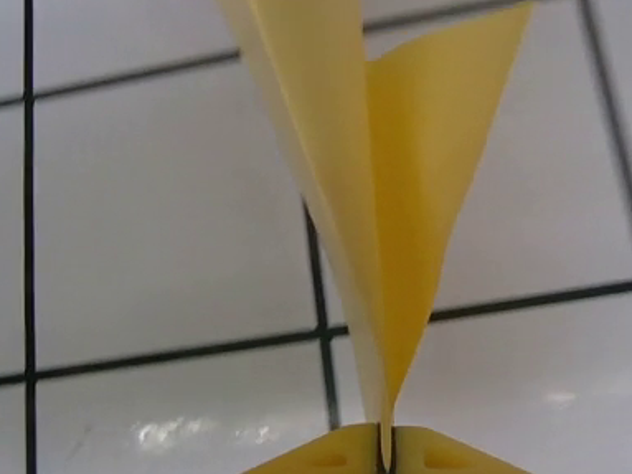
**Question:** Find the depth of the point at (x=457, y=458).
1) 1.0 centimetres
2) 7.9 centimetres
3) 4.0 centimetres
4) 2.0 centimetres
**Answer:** 2) 7.9 centimetres

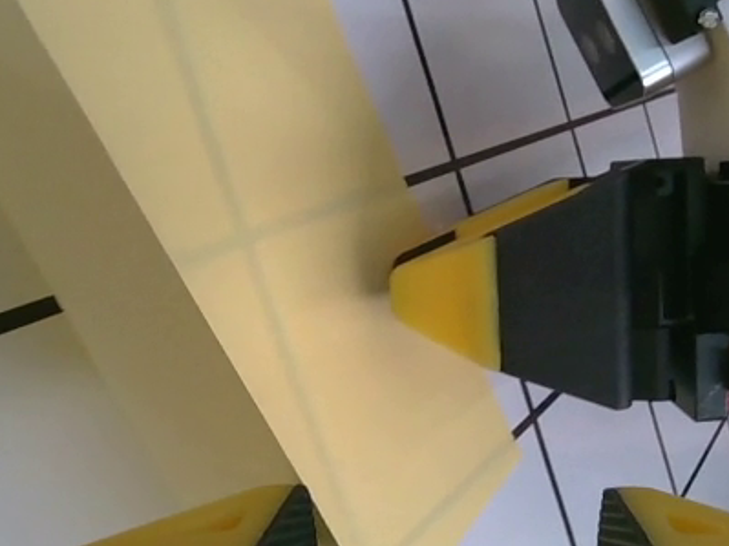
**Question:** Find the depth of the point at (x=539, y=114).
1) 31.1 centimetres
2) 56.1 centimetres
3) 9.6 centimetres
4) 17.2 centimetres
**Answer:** 1) 31.1 centimetres

